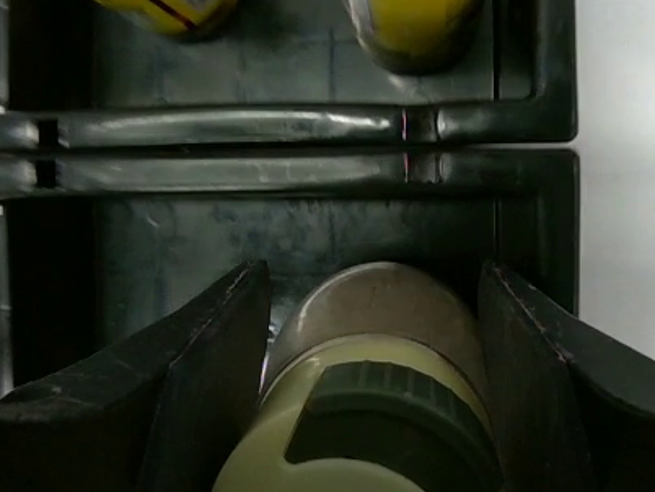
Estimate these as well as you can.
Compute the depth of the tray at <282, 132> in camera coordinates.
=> approx. 14.0 centimeters
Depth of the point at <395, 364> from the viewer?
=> approx. 10.9 centimeters
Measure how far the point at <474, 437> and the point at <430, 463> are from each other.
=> approx. 0.9 centimeters
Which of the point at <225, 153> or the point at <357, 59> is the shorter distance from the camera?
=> the point at <225, 153>
